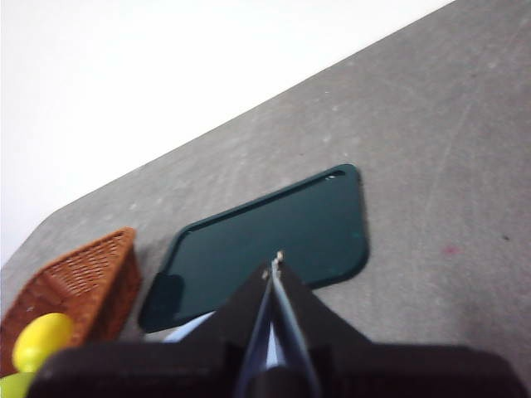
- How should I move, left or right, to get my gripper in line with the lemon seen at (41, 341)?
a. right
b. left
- b
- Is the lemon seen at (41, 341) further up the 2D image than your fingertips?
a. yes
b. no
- b
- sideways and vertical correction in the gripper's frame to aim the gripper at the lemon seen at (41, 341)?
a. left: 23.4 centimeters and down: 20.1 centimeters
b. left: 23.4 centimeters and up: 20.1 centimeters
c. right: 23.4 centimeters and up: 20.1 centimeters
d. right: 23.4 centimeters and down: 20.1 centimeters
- a
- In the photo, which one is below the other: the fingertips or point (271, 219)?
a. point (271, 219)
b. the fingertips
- b
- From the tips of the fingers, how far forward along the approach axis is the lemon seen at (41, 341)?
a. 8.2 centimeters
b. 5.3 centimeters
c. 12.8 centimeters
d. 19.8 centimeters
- d
